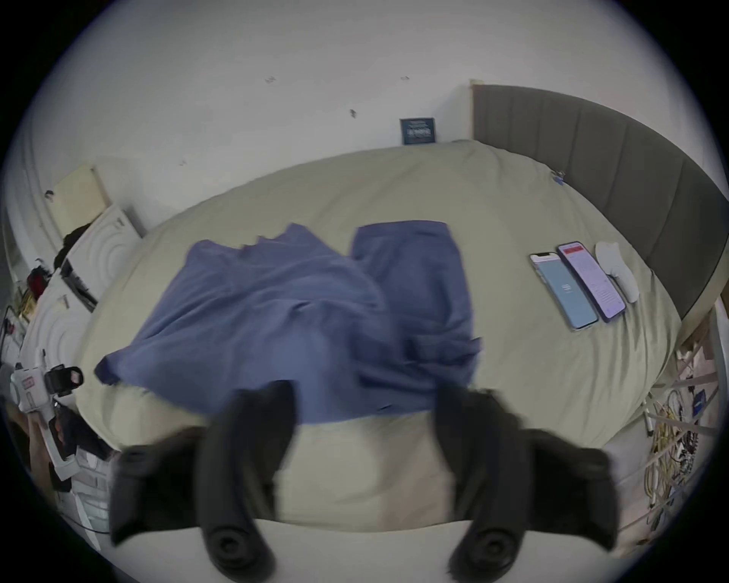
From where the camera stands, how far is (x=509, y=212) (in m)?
0.362

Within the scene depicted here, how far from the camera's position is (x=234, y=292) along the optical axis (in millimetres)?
310

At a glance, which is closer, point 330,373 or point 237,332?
point 330,373

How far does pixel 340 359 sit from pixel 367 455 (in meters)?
0.102

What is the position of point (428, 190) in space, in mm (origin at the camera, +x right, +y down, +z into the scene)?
(148, -237, 454)

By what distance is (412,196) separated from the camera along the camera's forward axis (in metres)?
0.444

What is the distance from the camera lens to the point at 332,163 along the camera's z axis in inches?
30.11

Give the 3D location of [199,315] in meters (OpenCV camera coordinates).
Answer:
(-0.280, 0.040, 0.294)

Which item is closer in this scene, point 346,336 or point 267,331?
point 346,336

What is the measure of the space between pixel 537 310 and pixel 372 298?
224 mm

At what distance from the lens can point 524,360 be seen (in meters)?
0.194

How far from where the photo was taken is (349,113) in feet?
2.615

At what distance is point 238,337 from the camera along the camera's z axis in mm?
261

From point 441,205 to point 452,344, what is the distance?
0.309 meters

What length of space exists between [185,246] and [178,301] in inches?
13.53

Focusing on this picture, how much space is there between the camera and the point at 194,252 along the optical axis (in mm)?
429

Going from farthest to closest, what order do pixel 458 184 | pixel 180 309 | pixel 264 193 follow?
1. pixel 264 193
2. pixel 458 184
3. pixel 180 309

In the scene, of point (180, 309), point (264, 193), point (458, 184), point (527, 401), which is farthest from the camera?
point (264, 193)

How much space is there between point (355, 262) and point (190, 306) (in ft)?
1.019

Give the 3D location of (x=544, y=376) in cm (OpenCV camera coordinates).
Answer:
(20.3, 9.6, 17.5)

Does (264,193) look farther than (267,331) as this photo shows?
Yes

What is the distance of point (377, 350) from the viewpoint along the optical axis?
21.8 cm

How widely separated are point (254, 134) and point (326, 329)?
112.2cm
